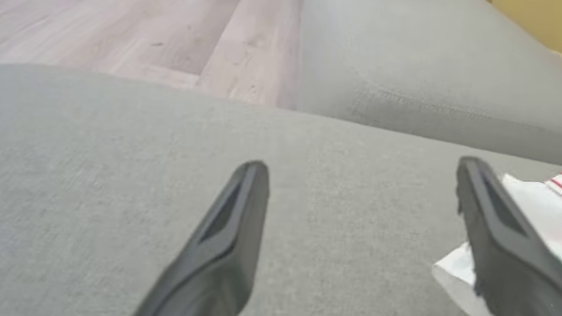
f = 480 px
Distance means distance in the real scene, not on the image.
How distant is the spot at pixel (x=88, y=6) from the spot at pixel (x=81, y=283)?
150.1 cm

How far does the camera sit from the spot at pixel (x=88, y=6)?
156.4 cm

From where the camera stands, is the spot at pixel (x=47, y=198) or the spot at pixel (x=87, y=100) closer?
the spot at pixel (x=47, y=198)

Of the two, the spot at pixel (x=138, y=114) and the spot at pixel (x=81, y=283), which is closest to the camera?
the spot at pixel (x=81, y=283)

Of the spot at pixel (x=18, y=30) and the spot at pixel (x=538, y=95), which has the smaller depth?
the spot at pixel (x=538, y=95)

